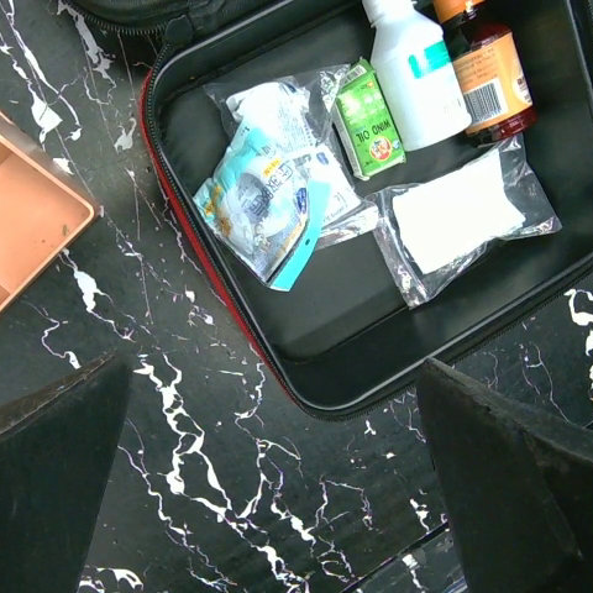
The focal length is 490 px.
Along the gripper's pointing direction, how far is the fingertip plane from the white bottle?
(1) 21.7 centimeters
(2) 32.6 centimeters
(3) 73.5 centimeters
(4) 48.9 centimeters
1
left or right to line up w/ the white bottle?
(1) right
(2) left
1
